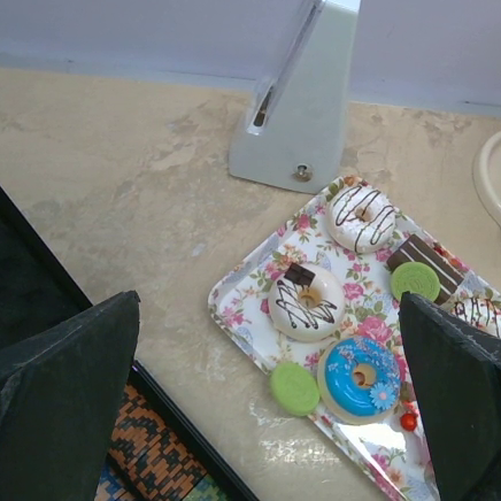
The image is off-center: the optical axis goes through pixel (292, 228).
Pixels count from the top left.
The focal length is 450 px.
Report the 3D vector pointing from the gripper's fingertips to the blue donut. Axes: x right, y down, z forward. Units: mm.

(59, 109, 198)

